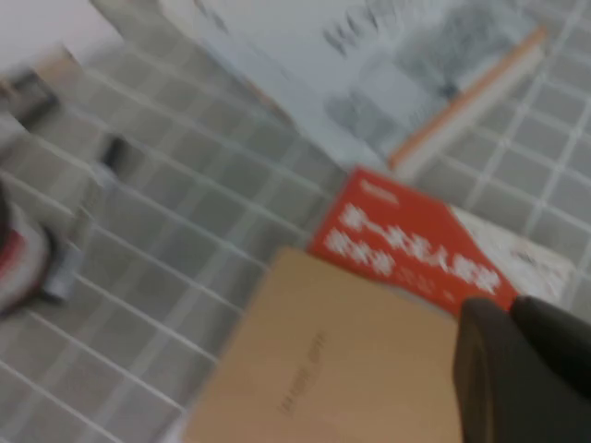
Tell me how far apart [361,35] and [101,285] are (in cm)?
30.5

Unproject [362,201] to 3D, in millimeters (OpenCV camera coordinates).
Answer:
(56, -20, 418)

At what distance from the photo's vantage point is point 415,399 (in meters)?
0.353

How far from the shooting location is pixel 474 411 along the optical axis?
10.4 centimetres

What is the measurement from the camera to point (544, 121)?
47.5 centimetres

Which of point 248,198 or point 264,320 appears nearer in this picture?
point 264,320

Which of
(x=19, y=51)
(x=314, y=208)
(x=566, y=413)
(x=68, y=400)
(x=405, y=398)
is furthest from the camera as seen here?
(x=19, y=51)

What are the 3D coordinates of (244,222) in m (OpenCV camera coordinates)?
(-0.035, -0.004, 0.443)

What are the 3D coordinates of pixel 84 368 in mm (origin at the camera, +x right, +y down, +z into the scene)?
(-146, 102, 405)

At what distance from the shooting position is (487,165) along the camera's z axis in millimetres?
460

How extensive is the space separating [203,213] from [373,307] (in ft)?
0.524

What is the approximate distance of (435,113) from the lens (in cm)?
45.9

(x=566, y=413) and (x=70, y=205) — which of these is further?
(x=70, y=205)

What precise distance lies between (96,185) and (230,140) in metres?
0.115

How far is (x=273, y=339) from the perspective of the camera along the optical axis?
0.366 metres

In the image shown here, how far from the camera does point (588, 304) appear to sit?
1.365ft

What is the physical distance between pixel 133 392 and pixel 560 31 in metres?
0.476

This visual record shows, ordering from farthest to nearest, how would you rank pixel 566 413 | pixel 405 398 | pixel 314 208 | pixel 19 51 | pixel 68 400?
pixel 19 51
pixel 314 208
pixel 68 400
pixel 405 398
pixel 566 413

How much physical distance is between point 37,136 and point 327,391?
32.4 centimetres

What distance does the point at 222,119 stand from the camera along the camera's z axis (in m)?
0.481

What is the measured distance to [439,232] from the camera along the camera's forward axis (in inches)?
16.05

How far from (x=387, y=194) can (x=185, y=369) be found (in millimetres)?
196
